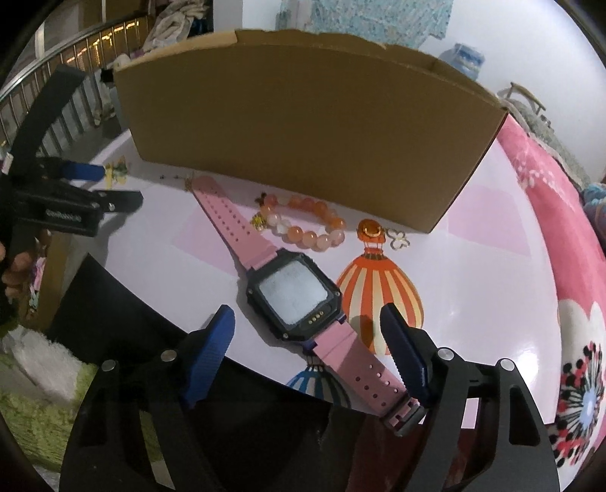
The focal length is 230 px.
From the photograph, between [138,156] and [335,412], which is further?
[138,156]

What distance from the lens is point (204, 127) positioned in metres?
0.141

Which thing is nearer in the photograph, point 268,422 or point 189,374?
point 189,374

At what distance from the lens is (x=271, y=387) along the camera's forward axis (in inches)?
4.21

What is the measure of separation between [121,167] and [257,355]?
0.250m

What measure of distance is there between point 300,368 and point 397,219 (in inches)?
4.69

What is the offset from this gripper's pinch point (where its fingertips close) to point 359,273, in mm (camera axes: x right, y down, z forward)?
(30, -21, 16)

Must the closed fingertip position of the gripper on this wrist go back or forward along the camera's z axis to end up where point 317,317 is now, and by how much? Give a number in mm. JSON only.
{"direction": "back", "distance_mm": 20}

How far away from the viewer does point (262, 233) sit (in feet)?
0.509

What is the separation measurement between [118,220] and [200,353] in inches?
6.50

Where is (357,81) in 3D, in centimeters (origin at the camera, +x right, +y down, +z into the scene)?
(2.3, -8.0, 8.8)

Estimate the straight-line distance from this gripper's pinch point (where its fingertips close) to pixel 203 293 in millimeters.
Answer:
67

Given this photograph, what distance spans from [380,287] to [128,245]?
0.187 meters

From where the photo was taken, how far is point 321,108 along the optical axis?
0.107 metres

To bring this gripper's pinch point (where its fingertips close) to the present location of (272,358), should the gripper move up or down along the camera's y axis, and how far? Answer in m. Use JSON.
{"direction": "down", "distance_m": 0.023}

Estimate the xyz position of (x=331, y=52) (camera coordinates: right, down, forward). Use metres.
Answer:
(0.010, -0.090, 0.078)

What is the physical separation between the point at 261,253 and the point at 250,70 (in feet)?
0.356

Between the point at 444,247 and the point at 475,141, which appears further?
the point at 444,247

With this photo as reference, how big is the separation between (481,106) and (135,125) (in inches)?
10.48

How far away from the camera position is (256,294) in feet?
0.358

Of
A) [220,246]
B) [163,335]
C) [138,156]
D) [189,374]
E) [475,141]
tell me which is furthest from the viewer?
[138,156]

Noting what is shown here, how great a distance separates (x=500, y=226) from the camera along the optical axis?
0.179 meters

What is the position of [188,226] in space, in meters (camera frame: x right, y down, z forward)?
(-0.089, -0.016, 0.155)

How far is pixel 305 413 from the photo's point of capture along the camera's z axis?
0.101 metres

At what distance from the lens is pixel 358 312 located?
131 millimetres

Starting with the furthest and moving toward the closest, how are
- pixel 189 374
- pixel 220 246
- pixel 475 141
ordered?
pixel 220 246, pixel 475 141, pixel 189 374

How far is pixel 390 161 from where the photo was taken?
12.2 cm
